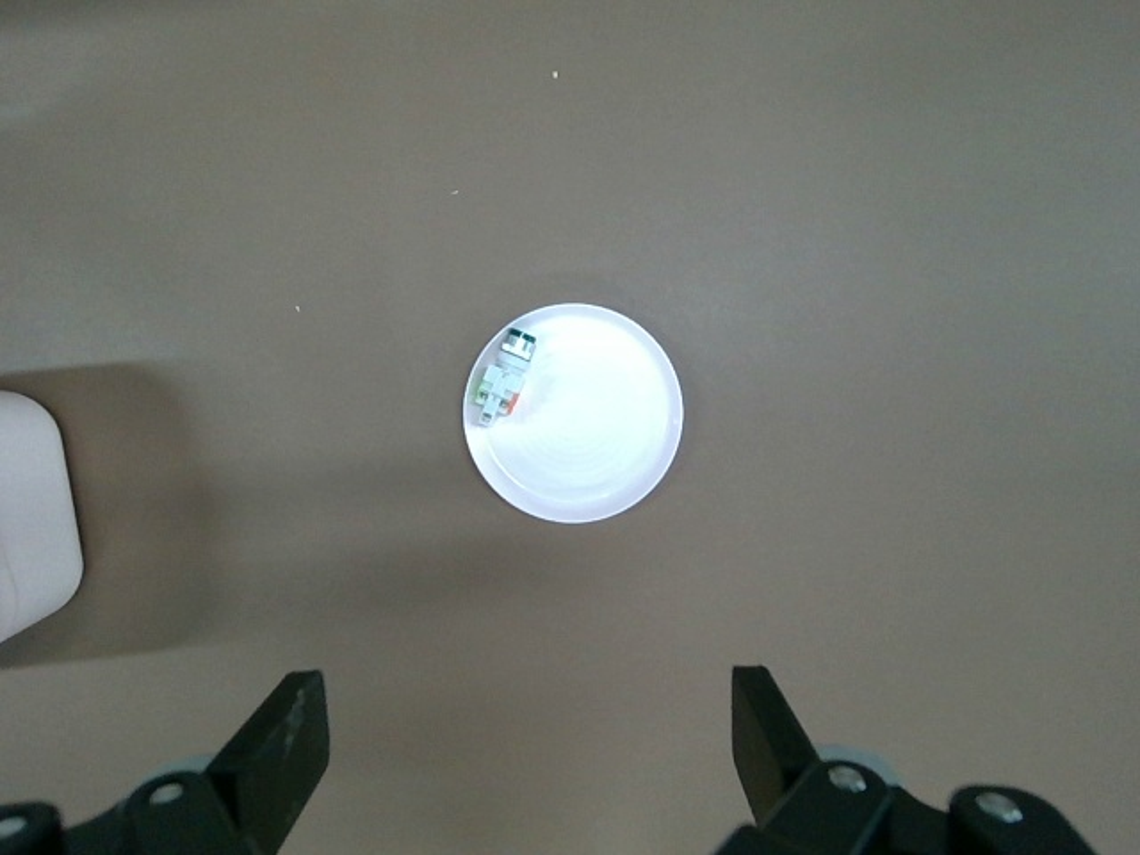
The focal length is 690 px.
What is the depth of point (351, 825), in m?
0.628
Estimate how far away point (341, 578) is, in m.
0.610
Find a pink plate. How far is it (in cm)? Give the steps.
Position in the image: (597, 446)
Edge pixels: (573, 303), (573, 524)
Apparent size = 524 - 303 = 221 px
True size: about 18.8 cm
Distance = focal length * true size / apparent size = 690 * 18.8 / 221 = 58.7 cm
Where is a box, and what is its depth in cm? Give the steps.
Position in the image: (34, 515)
Edge pixels: (42, 407), (42, 618)
Apparent size = 618 - 407 = 211 px
True size: about 17.6 cm
Distance = focal length * true size / apparent size = 690 * 17.6 / 211 = 57.6 cm
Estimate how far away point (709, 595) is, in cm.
61.1
